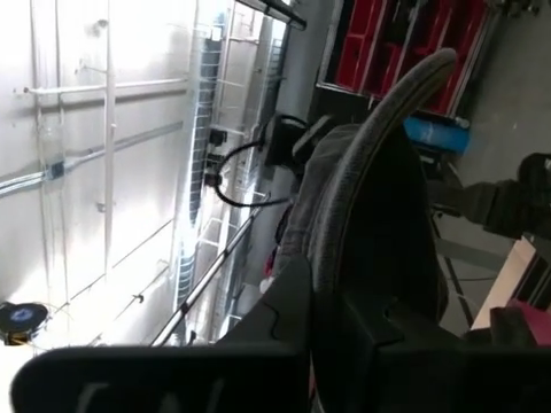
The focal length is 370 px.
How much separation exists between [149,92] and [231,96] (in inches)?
51.98

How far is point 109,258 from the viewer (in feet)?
11.200

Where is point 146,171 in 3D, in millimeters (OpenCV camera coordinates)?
(-1340, -363, 3892)

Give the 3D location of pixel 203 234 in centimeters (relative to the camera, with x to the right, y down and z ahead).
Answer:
(-97.2, 38.3, 508.1)

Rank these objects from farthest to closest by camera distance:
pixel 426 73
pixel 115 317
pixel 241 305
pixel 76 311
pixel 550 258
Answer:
pixel 241 305
pixel 115 317
pixel 76 311
pixel 550 258
pixel 426 73

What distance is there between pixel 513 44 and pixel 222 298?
4.584 meters

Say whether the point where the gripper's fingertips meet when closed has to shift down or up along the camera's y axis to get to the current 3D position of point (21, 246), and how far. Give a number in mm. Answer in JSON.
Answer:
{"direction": "down", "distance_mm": 257}

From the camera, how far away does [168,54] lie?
373.3 centimetres

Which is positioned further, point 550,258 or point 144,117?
point 144,117

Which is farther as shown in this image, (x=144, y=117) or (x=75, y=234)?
(x=144, y=117)

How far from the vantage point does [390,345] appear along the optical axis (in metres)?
0.058

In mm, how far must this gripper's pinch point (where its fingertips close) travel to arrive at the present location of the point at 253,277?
5665

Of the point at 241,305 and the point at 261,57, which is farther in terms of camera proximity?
the point at 241,305

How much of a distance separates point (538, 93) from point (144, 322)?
4.498m

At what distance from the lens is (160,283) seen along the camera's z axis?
4.553m

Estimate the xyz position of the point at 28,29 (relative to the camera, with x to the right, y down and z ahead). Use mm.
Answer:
(-1493, -1071, 2265)

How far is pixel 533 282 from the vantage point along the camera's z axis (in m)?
0.632

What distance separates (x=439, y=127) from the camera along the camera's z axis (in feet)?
12.651

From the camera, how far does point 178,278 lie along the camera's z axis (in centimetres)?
456.8

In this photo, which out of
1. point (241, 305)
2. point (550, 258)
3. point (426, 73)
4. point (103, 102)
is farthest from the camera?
point (241, 305)

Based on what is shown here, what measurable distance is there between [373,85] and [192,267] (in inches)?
125.77

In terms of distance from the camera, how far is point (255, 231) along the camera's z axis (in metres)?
5.547

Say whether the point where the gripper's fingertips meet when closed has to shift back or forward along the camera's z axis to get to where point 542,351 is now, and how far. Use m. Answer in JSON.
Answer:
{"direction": "back", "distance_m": 0.074}

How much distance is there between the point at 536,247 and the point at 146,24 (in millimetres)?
3520

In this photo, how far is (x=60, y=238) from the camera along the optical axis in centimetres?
297.1

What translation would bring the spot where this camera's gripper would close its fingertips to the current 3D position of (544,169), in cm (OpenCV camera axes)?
(49.5, -9.0, 57.4)

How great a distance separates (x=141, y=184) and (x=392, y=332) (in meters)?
4.039
